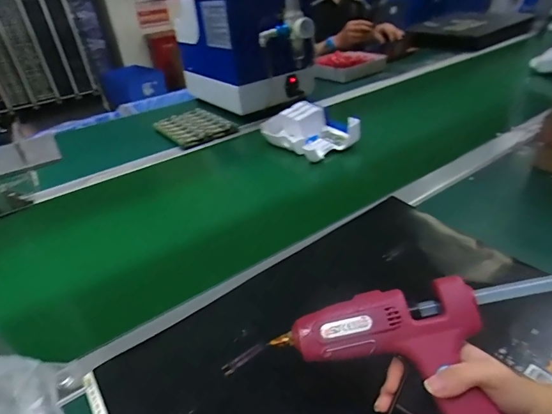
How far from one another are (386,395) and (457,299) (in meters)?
0.095

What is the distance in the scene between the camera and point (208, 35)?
0.884 metres

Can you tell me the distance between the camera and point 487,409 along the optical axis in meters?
0.262

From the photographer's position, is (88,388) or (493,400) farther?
(88,388)

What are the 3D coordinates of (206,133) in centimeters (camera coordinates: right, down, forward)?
(-16.2, -17.2, 83.2)

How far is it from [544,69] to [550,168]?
27.21 inches

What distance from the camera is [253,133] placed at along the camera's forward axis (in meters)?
0.826

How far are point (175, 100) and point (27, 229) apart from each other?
111.4 centimetres

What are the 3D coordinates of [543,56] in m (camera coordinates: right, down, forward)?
(0.829, -0.467, 1.141)

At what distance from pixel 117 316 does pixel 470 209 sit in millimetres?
787

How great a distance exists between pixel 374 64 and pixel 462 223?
65.9 centimetres

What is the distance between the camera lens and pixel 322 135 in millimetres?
792

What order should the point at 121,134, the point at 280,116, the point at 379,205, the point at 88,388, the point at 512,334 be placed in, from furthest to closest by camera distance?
the point at 121,134, the point at 280,116, the point at 379,205, the point at 512,334, the point at 88,388

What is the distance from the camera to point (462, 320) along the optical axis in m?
0.285

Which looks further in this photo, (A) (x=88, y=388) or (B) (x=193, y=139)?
(B) (x=193, y=139)

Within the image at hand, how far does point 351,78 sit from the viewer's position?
3.781 ft

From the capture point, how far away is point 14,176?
746mm

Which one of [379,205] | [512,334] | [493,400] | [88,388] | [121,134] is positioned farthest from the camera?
[121,134]

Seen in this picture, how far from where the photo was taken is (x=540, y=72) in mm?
1133

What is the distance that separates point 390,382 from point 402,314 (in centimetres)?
5.5

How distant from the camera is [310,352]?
0.970ft

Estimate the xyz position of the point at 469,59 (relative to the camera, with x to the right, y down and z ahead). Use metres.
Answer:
(0.741, -0.568, 1.402)

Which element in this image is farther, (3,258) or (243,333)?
(3,258)
